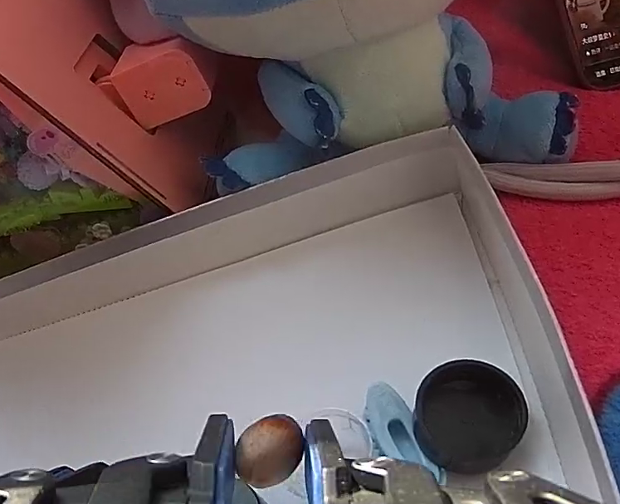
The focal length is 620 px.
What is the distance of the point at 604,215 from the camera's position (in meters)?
0.221

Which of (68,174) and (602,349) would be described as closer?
(602,349)

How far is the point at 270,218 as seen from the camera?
0.844 feet

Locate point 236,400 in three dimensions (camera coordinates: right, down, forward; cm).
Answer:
(-2.6, 5.4, 21.8)

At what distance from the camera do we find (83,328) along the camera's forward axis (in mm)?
277

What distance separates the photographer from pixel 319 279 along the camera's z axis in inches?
9.71

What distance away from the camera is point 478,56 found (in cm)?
24.0

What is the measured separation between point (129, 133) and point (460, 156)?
145mm

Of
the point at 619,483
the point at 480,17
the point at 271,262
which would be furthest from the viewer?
the point at 480,17

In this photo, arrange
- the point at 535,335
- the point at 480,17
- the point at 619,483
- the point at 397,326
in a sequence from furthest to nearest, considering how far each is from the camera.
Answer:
1. the point at 480,17
2. the point at 397,326
3. the point at 535,335
4. the point at 619,483

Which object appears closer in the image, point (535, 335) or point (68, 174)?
point (535, 335)

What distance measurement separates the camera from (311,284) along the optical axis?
0.807 feet

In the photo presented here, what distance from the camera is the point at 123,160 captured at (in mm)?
260

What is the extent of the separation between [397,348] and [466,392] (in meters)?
0.040

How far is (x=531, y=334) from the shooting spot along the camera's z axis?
0.177 meters

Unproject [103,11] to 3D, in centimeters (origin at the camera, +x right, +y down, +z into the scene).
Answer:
(-10.5, -12.7, 29.2)

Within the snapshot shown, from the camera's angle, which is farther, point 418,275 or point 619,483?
point 418,275

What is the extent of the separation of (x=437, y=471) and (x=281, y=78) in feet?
0.541

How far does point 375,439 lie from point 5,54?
0.208m

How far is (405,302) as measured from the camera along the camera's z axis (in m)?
0.224

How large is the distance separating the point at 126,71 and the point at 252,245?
0.097 metres

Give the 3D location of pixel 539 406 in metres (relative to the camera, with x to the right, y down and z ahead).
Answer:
(0.070, 0.046, 0.175)

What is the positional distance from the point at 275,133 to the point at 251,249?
0.175 feet
